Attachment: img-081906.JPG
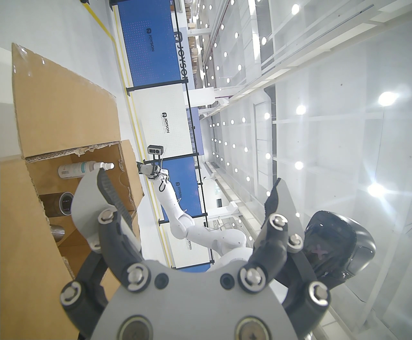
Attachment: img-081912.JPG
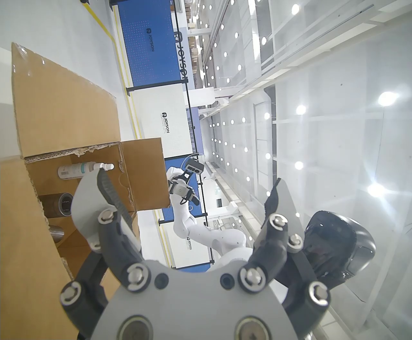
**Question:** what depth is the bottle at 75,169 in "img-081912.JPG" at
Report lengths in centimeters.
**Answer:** 38

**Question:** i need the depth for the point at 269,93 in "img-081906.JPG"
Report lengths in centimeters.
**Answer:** 515

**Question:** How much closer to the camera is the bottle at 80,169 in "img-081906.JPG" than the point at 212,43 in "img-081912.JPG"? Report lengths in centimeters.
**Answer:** 697

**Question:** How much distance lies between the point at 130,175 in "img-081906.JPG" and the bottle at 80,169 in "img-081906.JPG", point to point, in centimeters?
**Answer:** 13

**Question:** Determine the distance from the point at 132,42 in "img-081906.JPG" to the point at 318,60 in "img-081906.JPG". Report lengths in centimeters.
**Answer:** 395

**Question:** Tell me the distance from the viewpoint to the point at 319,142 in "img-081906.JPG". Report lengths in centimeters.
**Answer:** 379

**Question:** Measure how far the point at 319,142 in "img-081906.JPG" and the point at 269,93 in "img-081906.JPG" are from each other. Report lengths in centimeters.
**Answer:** 245

